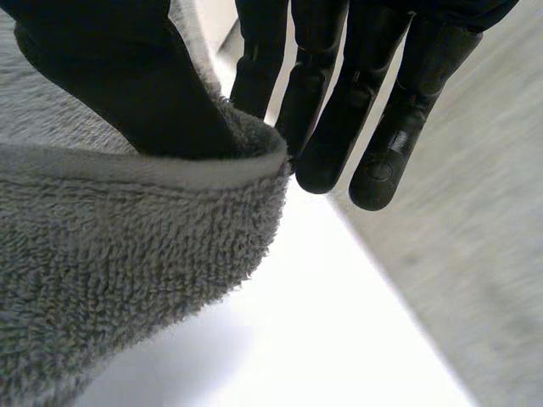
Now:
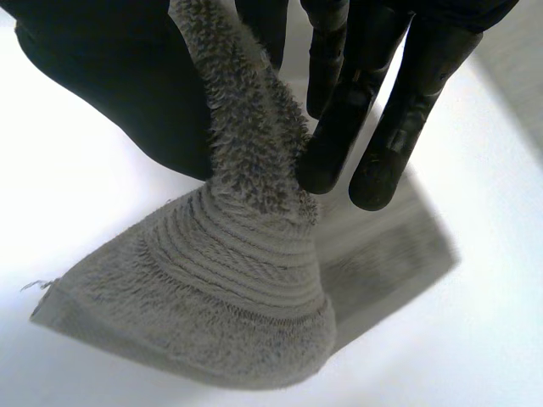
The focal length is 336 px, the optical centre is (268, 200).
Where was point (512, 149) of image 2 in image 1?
[393, 309]
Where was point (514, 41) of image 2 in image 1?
[381, 221]
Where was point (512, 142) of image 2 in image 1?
[392, 303]
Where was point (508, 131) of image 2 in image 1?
[388, 291]
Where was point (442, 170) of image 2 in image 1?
[336, 340]
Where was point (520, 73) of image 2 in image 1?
[389, 245]
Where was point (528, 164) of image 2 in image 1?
[407, 321]
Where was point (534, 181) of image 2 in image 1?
[413, 338]
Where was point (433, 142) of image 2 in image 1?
[327, 313]
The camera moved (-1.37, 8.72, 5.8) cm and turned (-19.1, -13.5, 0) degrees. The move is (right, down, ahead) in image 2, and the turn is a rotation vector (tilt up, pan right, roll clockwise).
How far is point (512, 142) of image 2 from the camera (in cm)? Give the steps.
In image 1: (392, 303)
Lens distortion: small
Corrected for the turn = (392, 303) rotated by (19.1, 13.5, 0) degrees = (484, 193)
Disparity in y = 193 - 142 = 51 px
Pixels from centre = 193 - 200 = -7 px
Depth = (focal length * move down - pixels from centre * move ahead) / disparity = (336 * 8.72 - (-7) * 5.8) / 51 = (2929.92 - (-40.6)) / 51 = 2970.52 / 51 = 58.2 cm
